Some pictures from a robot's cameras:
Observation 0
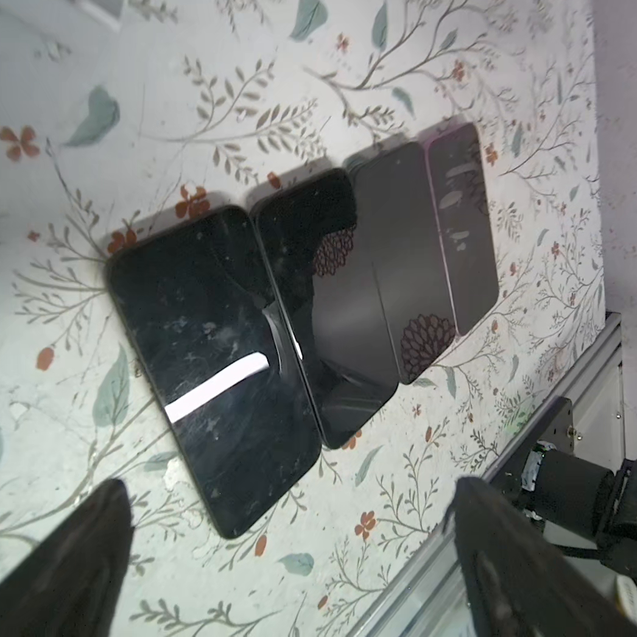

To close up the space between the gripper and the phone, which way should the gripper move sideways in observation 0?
Left.

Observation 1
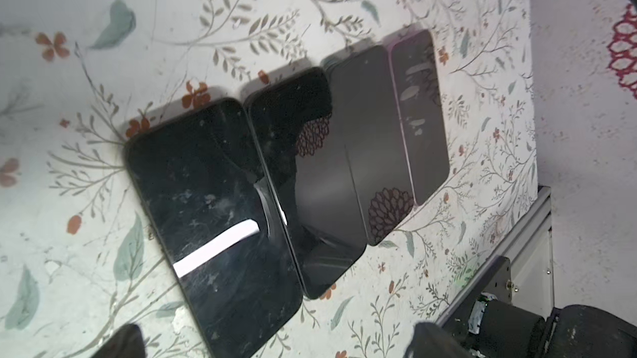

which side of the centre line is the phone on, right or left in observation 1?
Left.

